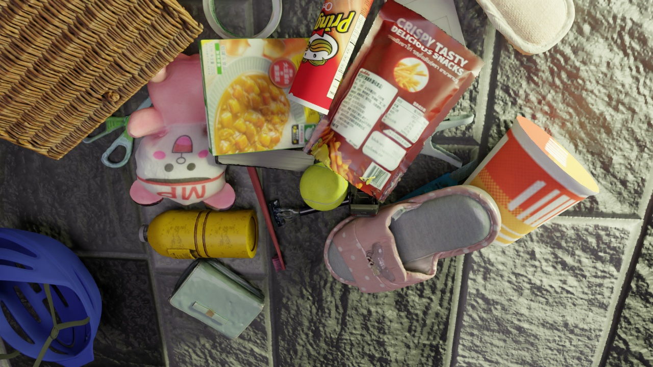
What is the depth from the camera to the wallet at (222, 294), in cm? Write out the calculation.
Edge pixels: (181, 275), (254, 319)
Real span across the line of sight: about 13.3 cm
Span in pixels = sqrt((254 - 181)^2 + (319 - 275)^2) = 85 px
Focal length: about 470 px
Depth = focal length * real span / span in pixels = 470 * 13.3 / 85 = 73.5 cm
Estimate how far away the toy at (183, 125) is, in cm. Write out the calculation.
Edge pixels: (182, 54), (183, 205)
Real span across the line of sight: about 19.5 cm
Span in pixels = sqrt((183 - 182)^2 + (205 - 54)^2) = 151 px
Depth = focal length * real span / span in pixels = 470 * 19.5 / 151 = 60.7 cm
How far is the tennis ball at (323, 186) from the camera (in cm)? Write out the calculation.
Edge pixels: (301, 176), (342, 203)
Real span across the line of sight: about 6.5 cm
Span in pixels = sqrt((342 - 301)^2 + (203 - 176)^2) = 49 px
Depth = focal length * real span / span in pixels = 470 * 6.5 / 49 = 62.3 cm
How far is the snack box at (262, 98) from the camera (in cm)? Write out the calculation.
Edge pixels: (206, 115), (320, 115)
Real span across the line of sight: about 13.7 cm
Span in pixels = 320 - 206 = 114 px
Depth = focal length * real span / span in pixels = 470 * 13.7 / 114 = 56.5 cm
